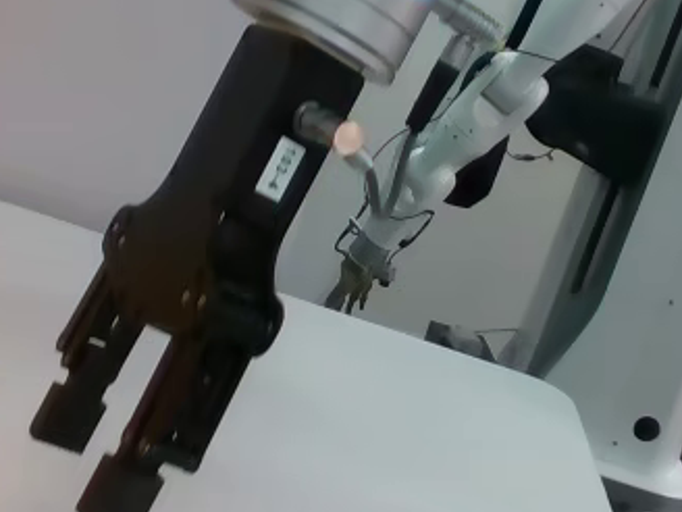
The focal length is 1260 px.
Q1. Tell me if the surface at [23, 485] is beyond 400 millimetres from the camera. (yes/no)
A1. Yes.

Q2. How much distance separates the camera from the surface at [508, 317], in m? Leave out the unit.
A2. 2.598

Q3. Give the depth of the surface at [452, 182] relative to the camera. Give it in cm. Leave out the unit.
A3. 193.2

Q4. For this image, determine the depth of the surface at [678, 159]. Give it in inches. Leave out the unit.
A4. 76.4

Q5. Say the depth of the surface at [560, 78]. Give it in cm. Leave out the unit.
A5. 194.4

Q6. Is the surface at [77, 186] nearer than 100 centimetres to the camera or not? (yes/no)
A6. Yes.

